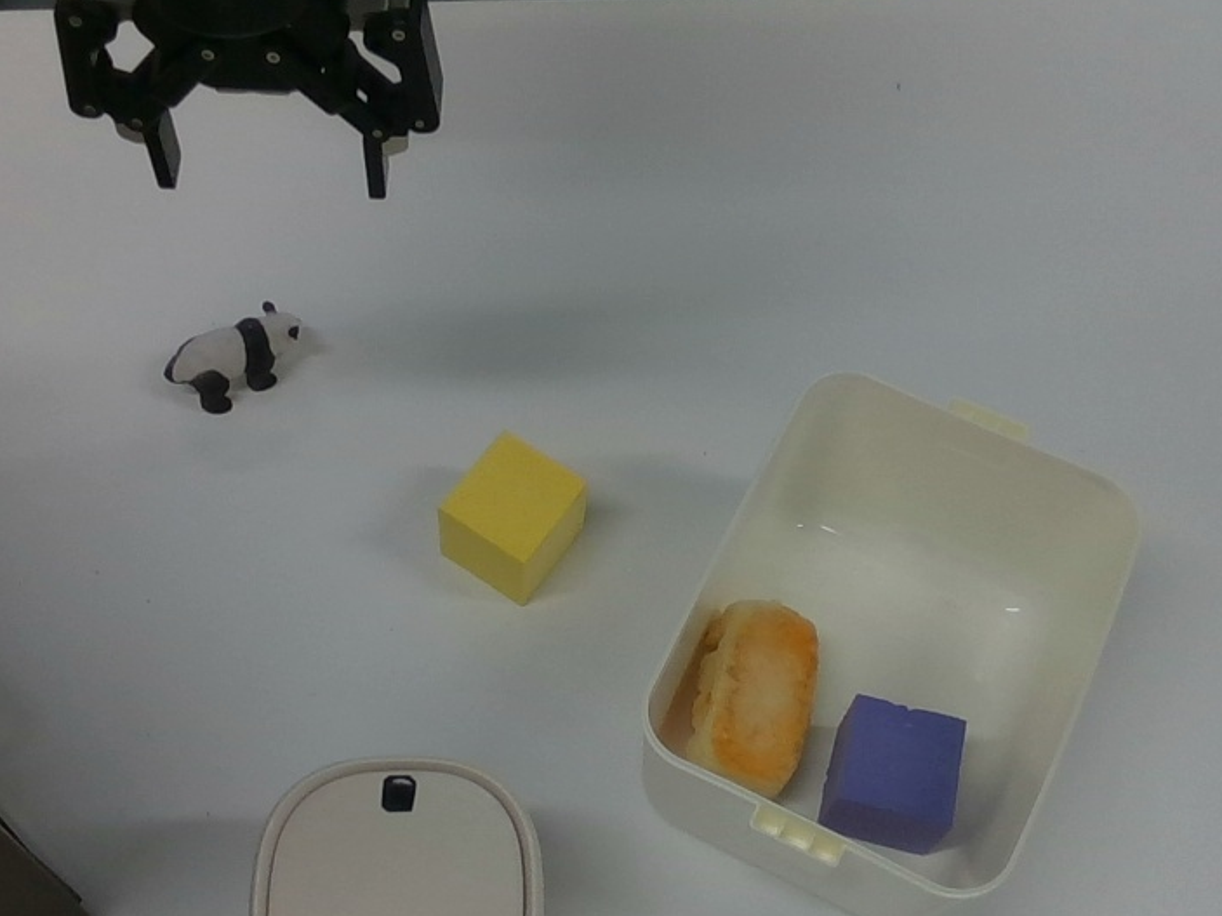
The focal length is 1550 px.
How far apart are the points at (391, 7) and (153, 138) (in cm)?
12.6
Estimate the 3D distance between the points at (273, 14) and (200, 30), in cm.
2.7
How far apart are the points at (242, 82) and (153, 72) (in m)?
0.036
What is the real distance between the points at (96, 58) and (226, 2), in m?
0.090
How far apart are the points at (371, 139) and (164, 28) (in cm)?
9.5
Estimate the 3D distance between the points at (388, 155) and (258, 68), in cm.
7.1
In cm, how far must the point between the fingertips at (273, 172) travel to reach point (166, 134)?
4.9
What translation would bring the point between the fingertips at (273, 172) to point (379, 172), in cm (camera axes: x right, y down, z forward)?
4.9, 0.5, -2.1
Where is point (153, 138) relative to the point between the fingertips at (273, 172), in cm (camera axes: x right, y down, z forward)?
-4.5, -0.6, -3.3
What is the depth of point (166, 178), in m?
0.675
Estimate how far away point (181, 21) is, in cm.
56.1
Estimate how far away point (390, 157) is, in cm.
66.2
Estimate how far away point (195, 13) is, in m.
0.555
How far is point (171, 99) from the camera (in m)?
0.623
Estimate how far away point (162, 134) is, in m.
0.660
